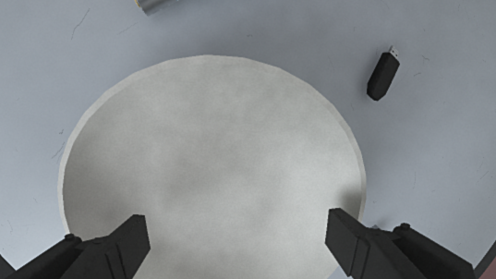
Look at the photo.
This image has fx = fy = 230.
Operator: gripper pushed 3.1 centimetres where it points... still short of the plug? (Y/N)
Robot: N.
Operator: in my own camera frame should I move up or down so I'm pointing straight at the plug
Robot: That's a move up.
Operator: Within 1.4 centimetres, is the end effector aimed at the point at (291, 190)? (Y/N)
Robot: N.
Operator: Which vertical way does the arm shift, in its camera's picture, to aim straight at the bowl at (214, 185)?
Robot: Go up.
